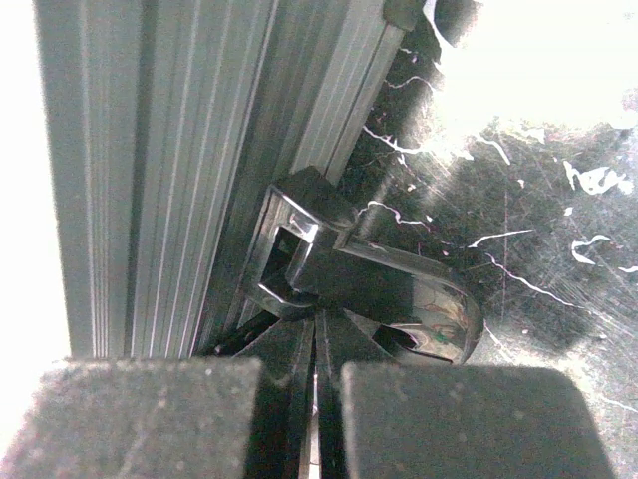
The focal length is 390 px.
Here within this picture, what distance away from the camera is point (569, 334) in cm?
10.5

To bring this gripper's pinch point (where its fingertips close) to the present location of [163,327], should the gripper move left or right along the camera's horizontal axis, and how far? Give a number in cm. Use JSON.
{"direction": "left", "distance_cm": 3.3}

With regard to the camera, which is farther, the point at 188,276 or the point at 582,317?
the point at 582,317

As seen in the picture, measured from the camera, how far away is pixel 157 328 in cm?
8.3

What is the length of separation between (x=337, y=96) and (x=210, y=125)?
0.035 metres

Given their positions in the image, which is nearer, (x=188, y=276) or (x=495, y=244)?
(x=188, y=276)

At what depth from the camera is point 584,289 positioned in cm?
9.8

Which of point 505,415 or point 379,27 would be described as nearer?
point 505,415

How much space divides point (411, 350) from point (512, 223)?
0.045 metres

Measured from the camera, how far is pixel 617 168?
8.6cm

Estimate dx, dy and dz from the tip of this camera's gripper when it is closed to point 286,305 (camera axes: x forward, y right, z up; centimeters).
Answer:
(-4.8, -0.7, 0.4)

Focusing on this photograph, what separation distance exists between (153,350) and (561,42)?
0.112 meters

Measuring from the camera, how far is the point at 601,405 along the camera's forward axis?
10.7cm

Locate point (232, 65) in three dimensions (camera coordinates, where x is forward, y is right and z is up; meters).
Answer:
(0.055, -0.012, 0.025)

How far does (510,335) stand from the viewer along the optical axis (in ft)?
0.376

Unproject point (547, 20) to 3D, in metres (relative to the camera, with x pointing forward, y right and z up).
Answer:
(0.083, 0.049, 0.048)

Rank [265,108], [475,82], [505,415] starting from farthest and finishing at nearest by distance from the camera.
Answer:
[475,82] > [265,108] > [505,415]

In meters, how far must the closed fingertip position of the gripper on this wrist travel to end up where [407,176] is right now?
0.059

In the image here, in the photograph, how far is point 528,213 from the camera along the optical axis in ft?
0.327

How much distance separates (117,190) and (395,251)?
0.219 feet

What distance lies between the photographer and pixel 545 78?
3.43 inches

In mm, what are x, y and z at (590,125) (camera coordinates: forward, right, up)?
(86, 60, 26)

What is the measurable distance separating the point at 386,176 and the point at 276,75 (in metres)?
0.063

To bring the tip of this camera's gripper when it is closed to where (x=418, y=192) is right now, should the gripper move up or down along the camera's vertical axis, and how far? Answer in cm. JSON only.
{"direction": "up", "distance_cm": 3.5}

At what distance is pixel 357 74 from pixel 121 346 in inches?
2.94

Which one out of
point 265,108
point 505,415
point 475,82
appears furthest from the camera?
point 475,82

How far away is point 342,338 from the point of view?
9.2 centimetres
